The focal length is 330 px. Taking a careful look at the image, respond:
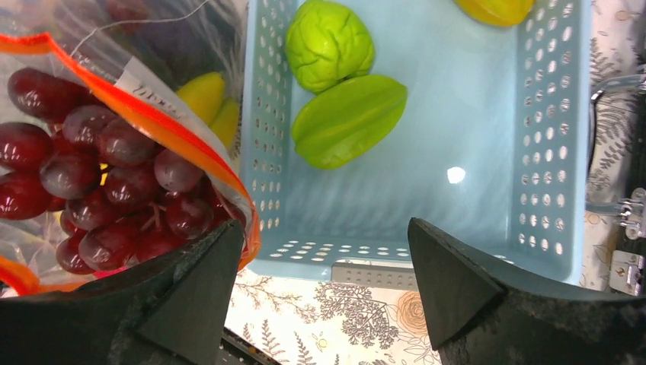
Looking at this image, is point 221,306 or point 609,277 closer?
point 221,306

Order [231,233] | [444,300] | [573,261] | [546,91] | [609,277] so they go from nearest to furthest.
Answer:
[444,300], [231,233], [573,261], [546,91], [609,277]

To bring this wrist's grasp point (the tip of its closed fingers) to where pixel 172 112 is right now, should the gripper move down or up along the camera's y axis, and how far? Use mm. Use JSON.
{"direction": "up", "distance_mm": 48}

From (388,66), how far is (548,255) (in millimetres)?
192

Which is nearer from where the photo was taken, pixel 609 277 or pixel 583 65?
pixel 583 65

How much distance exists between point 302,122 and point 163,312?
0.652 ft

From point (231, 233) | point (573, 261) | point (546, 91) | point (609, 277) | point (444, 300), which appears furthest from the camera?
point (609, 277)

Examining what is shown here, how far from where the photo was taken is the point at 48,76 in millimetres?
135

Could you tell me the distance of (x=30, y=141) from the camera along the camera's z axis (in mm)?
132

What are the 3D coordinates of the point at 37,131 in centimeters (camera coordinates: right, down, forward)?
(-12.1, -2.3, 13.7)

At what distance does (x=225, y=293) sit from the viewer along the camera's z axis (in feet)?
0.414

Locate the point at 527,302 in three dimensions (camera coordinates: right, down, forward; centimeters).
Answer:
(3.7, 2.1, 6.0)

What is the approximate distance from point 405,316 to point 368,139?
157mm

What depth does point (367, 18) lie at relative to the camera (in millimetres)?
294

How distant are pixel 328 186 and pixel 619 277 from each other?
23.0 cm

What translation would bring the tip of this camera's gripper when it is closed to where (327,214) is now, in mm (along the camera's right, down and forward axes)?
(2, 7, 146)

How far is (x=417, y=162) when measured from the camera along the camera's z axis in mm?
283

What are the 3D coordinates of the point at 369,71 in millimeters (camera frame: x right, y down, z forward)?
(39, -102, 292)

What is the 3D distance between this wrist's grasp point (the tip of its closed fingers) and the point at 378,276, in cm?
7.5

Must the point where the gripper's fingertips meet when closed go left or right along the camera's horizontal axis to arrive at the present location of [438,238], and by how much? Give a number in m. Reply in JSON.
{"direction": "right", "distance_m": 0.039}

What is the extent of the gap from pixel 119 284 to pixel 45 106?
0.346 ft

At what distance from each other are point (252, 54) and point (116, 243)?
14.7 centimetres

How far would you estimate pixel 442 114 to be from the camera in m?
0.281

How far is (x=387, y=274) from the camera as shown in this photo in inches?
8.05

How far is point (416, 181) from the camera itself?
283mm

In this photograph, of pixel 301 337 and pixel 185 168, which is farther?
pixel 301 337

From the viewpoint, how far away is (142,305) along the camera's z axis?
0.070m
